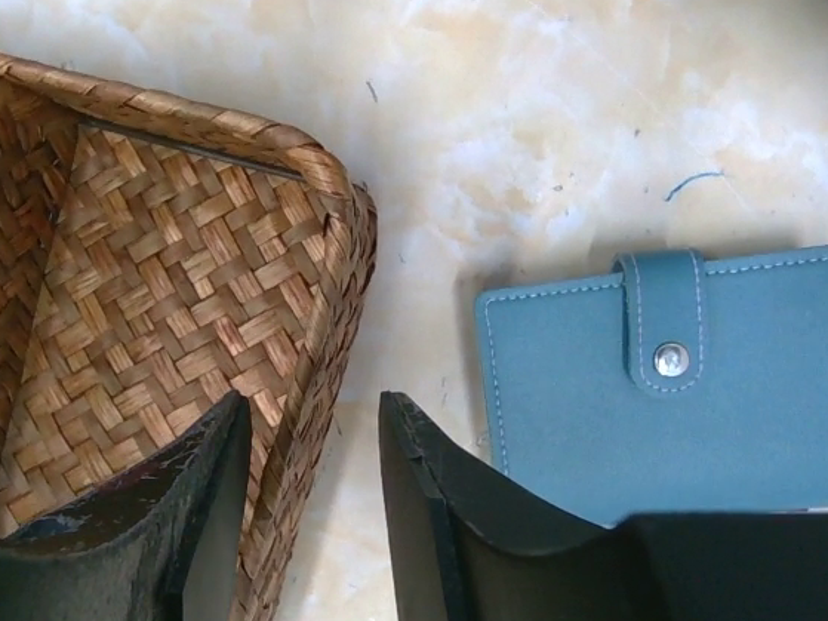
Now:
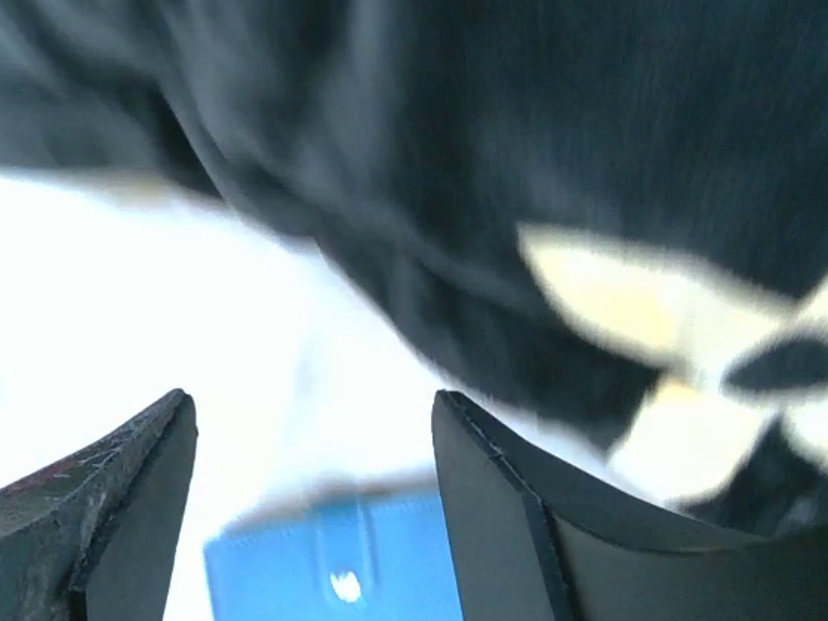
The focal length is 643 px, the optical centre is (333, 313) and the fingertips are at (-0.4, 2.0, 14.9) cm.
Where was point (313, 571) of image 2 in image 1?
[623, 340]
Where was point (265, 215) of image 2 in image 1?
out of view
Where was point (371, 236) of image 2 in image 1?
out of view
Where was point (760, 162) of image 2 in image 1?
out of view
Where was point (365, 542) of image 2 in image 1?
[702, 307]
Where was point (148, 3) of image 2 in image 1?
out of view
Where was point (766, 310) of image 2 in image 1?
out of view
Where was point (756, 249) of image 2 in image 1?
out of view
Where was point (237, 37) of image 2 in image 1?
out of view
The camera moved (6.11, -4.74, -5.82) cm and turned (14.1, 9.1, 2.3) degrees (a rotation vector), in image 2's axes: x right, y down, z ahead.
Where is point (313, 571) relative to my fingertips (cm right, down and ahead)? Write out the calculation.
In image 1: (623, 340)
Lens distortion: small
Without the rotation = (623, 340) rotated by (-14.1, -9.1, -2.3) degrees = (519, 488)
Disparity in x = 519 - 313 = 206 px
Pixels from centre = 519 - 333 = 186 px
Depth = (focal length * move right - pixels from centre * move ahead) / disparity = (643 * 6.11 - 186 * (-5.82)) / 206 = (3928.73 - (-1082.52)) / 206 = 5011.25 / 206 = 24.3 cm
Right of the camera = (x - centre x) * depth / focal length = (313 - 333) * 24.3 / 643 = -0.8 cm
Down from the camera = (y - centre y) * depth / focal length = (571 - 313) * 24.3 / 643 = 9.8 cm
From the fingertips = (right, down, depth) - fingertips = (-0.8, 9.8, 24.3) - (-0.4, 2.0, 14.9) = (-0.4, 7.8, 9.4) cm
Between the fingers? no
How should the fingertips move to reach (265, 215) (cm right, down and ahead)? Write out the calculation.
In image 1: out of view, so can't triangulate
Depth ≈ 20.9 cm
Right of the camera = (x - centre x) * depth / focal length = (265 - 333) * 20.9 / 643 = -2.2 cm
Down from the camera = (y - centre y) * depth / focal length = (215 - 313) * 20.9 / 643 = -3.2 cm
From the fingertips = (right, down, depth) - fingertips = (-2.2, -3.2, 20.9) - (-0.4, 2.0, 14.9) = (-1.8, -5.2, 6.0) cm
Between the fingers? no
